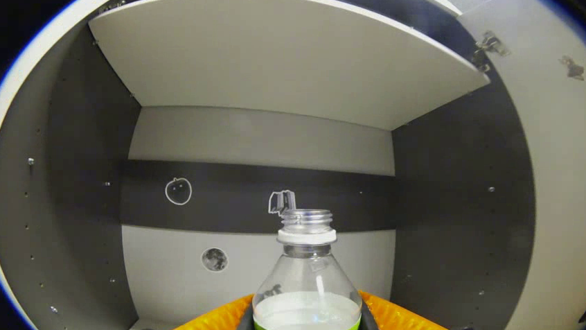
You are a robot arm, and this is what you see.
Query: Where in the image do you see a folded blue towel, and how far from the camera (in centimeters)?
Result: can't see any folded blue towel
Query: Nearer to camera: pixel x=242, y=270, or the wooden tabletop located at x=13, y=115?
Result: no wooden tabletop in this image
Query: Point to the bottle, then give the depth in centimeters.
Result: x=307, y=326, 8 centimeters
